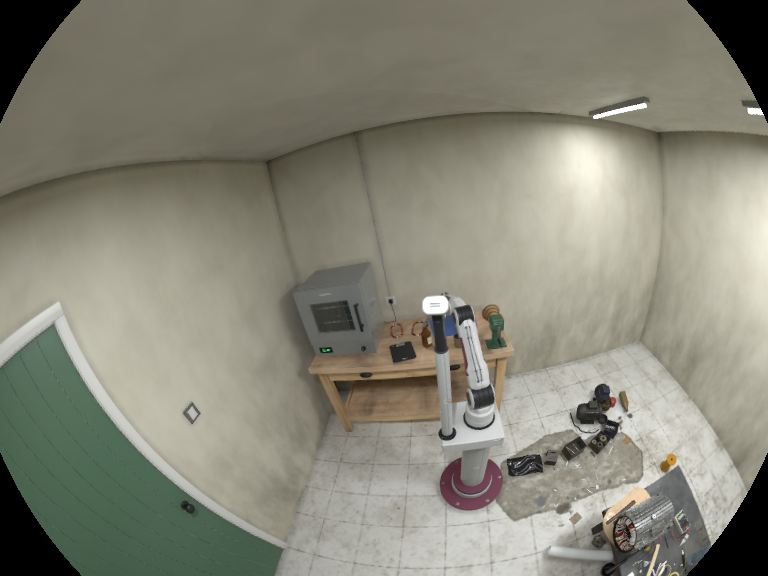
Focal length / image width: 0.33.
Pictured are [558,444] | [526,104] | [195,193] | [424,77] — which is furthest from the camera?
[558,444]

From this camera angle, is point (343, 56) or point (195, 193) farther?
point (195, 193)

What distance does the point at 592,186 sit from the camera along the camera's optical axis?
1.51 meters

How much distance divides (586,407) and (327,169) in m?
2.95

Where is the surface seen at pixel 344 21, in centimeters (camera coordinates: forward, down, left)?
(38.4, -69.4, 10.3)

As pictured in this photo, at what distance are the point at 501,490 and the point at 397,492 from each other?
789 millimetres

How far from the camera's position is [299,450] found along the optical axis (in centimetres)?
169.2

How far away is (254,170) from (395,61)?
1438mm

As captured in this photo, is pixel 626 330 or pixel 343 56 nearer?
pixel 343 56

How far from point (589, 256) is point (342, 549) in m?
3.11

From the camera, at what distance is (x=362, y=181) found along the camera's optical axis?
1798mm

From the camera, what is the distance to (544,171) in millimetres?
1560

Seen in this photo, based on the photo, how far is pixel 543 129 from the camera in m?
1.42

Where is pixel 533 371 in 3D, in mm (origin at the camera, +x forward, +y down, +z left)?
(2299, 907, -1624)

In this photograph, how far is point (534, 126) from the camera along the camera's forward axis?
1.43 metres

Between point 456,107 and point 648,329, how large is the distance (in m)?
3.26

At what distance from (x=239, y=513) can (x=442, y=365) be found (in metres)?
1.50

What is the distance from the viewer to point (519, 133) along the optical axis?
1478 millimetres

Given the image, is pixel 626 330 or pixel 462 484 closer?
pixel 462 484

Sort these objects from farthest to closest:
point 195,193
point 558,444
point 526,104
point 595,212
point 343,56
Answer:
point 595,212
point 558,444
point 526,104
point 195,193
point 343,56

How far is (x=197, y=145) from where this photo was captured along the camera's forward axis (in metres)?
0.88

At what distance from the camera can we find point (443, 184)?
1735 mm

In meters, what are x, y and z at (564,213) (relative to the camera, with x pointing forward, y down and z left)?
(1.660, -0.621, -1.505)
